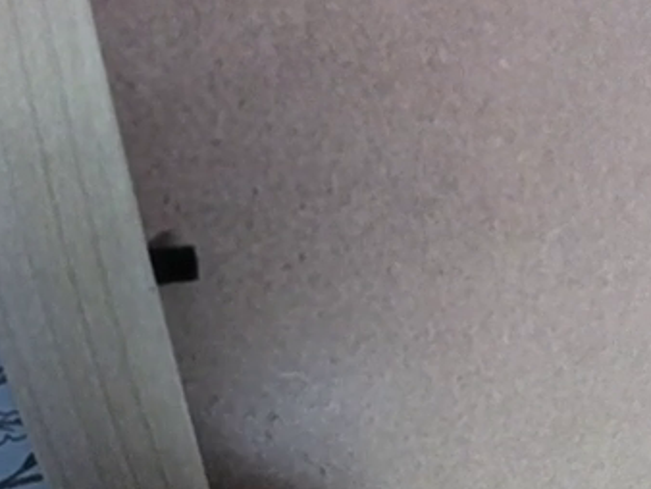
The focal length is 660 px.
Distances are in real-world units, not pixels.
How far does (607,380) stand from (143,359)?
0.107m

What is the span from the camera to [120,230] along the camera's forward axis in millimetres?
63

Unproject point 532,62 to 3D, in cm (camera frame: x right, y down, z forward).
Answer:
(3.6, -3.1, 10.7)

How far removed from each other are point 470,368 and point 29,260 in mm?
74

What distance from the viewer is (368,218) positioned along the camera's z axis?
0.092 metres

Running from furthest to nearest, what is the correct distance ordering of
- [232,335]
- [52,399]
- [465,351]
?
[465,351], [232,335], [52,399]

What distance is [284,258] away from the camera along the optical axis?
86 millimetres

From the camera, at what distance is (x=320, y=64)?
8.5cm

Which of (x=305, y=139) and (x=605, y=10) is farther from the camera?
(x=605, y=10)

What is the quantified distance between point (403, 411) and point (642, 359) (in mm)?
75

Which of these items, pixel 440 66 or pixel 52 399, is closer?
pixel 52 399

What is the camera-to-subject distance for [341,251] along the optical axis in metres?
0.090

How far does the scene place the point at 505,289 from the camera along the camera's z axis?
110 millimetres

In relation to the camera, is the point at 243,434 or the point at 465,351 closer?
the point at 243,434

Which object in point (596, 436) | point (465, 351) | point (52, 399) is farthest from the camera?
point (596, 436)

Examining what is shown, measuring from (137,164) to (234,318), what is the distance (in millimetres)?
23

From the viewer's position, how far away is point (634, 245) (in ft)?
0.435

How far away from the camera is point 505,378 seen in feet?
0.370

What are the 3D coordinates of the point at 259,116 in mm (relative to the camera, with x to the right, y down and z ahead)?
(-8, -16, 81)

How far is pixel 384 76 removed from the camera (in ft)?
0.297

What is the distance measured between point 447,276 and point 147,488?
5.5cm

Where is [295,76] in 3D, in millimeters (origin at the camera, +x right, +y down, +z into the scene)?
(-4, -22, 84)
